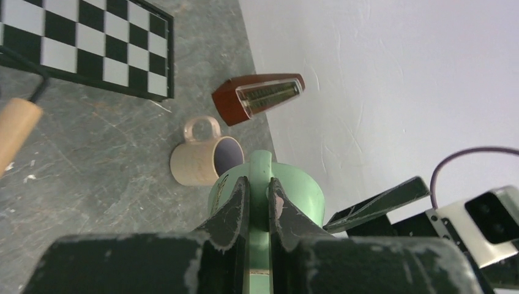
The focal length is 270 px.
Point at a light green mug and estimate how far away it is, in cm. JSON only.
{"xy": [302, 188], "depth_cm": 16.1}
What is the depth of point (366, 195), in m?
0.774
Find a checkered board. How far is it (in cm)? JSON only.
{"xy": [100, 41], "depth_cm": 37.5}
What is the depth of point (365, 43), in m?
0.662
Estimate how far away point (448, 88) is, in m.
0.608
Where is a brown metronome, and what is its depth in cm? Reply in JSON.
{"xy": [249, 94], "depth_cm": 59.7}
